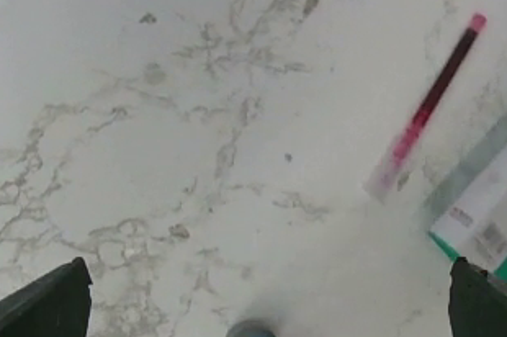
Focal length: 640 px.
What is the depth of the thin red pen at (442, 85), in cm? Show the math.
Real size: about 14.0 cm
Endpoints: (374, 195), (485, 17)
Size in pixels = sqrt((485 - 374)^2 + (195 - 17)^2) = 210 px
Depth = focal length * real size / size in pixels = 640 * 14.0 / 210 = 42.7 cm
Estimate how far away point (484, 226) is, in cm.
39.6
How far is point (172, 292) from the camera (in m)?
0.393
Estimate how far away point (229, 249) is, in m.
0.400
